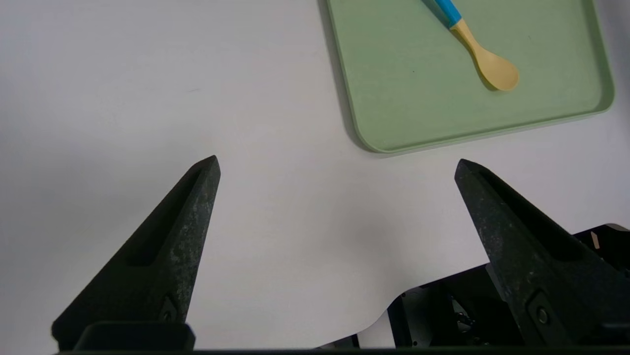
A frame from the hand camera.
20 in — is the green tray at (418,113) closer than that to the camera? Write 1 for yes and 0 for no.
1
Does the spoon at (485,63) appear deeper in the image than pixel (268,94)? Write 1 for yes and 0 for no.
1
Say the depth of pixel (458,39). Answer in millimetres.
Approx. 373 mm
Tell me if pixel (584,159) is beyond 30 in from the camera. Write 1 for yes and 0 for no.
0
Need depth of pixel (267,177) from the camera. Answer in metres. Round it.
Approx. 0.30 m
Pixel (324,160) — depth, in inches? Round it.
Approx. 13 in
